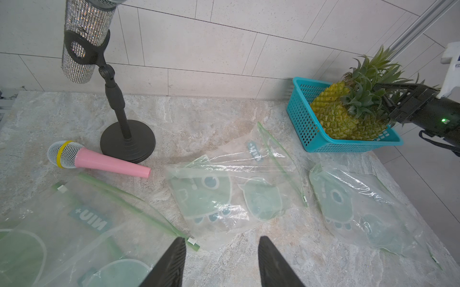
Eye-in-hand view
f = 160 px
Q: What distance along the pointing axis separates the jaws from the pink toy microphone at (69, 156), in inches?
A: 7.5 in along the approach axis.
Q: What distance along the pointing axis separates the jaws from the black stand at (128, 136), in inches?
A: 10.6 in along the approach axis.
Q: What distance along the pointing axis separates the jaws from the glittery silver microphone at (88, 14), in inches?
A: 6.0 in along the approach axis.
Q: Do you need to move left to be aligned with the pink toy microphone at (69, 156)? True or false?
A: true
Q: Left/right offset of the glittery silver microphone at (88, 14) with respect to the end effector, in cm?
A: 14.4 cm to the left, more or less.
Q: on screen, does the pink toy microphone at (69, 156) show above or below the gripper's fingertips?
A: The pink toy microphone at (69, 156) appears above the gripper's fingertips in the picture.
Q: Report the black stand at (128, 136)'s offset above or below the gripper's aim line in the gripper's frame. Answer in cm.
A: For the arm to point straight at the black stand at (128, 136), its up/down shift in the gripper's frame is 4.7 cm down.
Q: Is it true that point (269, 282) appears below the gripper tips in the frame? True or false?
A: True.
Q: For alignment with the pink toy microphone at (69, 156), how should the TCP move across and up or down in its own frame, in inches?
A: It's 10.9 in to the left and 2.0 in down.
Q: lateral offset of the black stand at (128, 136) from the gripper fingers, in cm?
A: 21.0 cm to the left, roughly.
